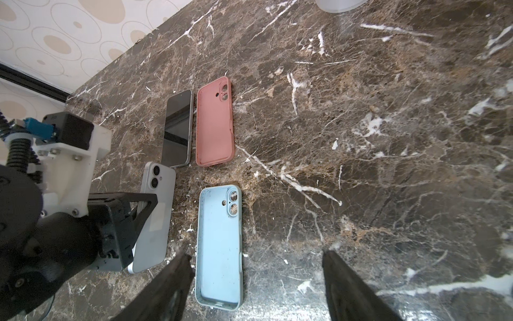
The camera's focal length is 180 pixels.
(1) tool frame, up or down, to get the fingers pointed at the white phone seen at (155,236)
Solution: In the gripper's frame, pointing straight at the white phone seen at (155,236) requires the gripper to move down.
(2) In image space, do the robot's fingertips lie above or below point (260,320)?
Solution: In the photo, the robot's fingertips are above point (260,320).
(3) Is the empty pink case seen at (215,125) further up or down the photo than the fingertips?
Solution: In the photo, the empty pink case seen at (215,125) appears further up.
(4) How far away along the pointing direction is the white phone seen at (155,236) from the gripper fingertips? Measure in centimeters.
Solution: For the fingertips to be even with the white phone seen at (155,236), the arm must advance 13.8 cm.
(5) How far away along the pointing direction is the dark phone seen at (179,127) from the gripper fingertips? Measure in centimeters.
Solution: For the fingertips to be even with the dark phone seen at (179,127), the arm must advance 27.5 cm.
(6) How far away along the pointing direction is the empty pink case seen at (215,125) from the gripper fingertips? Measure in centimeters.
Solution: For the fingertips to be even with the empty pink case seen at (215,125), the arm must advance 24.8 cm.
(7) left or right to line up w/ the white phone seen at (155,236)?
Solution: To grasp the white phone seen at (155,236), the jaws have to slide left.
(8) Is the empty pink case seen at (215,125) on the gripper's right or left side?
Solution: The lateral correction needed for the empty pink case seen at (215,125) is to the left.
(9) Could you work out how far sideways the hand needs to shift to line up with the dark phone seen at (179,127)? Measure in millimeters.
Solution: The left/right gap between the gripper fingers and the dark phone seen at (179,127) measures 152 mm left.
